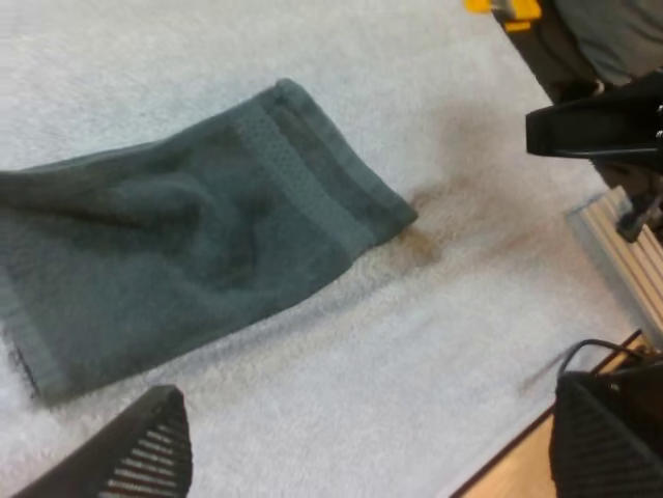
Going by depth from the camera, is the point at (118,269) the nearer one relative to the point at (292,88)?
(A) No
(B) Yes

B

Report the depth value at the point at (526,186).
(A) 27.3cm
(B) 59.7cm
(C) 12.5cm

B

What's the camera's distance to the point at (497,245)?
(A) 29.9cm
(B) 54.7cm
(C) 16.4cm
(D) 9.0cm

B

